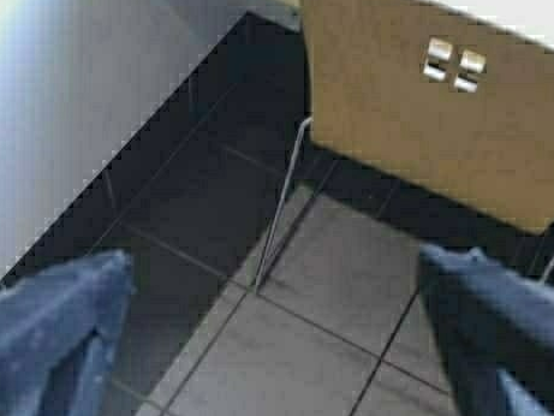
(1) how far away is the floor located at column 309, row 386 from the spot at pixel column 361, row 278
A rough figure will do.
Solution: 24 cm.
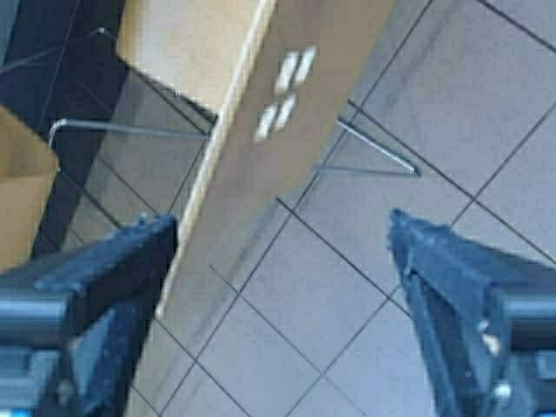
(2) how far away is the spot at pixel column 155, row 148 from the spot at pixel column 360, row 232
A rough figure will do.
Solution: 56 cm.
